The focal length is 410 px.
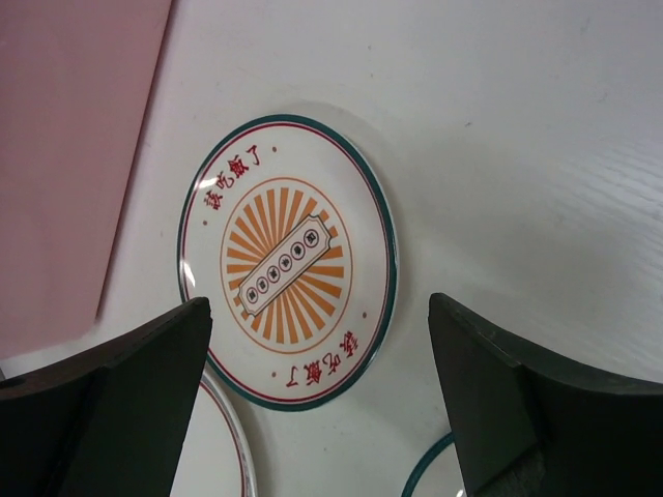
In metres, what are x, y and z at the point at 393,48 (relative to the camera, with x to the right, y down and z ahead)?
(0.032, -0.110, 0.219)

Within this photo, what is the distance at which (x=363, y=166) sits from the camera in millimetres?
216

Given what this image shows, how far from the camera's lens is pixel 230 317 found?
0.293 metres

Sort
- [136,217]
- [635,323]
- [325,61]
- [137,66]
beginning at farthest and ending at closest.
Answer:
1. [136,217]
2. [137,66]
3. [325,61]
4. [635,323]

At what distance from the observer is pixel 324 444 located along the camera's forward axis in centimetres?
24.9

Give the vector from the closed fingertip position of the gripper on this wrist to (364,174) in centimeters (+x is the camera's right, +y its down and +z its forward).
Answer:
(2.1, -6.0, 6.8)

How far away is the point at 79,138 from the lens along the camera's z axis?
0.303m

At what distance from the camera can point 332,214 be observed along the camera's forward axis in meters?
0.240

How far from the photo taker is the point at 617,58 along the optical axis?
0.162 m

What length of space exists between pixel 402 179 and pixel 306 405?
0.458 feet

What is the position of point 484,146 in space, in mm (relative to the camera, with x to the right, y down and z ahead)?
(71, -50, 193)

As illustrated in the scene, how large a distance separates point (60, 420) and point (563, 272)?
18.0 cm

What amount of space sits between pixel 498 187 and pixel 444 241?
3.6cm

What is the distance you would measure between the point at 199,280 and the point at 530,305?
227mm

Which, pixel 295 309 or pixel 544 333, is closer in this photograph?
pixel 544 333

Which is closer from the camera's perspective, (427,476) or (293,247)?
(427,476)

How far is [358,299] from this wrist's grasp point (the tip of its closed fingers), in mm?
82

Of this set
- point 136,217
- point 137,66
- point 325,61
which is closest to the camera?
point 325,61

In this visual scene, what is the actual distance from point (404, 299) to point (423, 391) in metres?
0.048

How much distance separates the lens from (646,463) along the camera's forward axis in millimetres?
50

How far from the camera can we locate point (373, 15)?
226 mm

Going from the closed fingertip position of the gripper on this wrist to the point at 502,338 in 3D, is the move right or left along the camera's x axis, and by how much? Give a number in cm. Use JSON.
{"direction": "right", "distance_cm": 4.6}

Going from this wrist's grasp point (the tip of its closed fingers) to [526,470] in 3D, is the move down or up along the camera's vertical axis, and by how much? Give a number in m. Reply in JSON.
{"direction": "down", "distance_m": 0.021}

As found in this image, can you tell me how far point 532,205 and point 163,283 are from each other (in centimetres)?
28.8

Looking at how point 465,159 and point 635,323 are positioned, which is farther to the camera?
point 465,159

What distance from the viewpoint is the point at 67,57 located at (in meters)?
0.272

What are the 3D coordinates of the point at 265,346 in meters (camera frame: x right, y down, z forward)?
(-0.045, 0.063, 0.273)
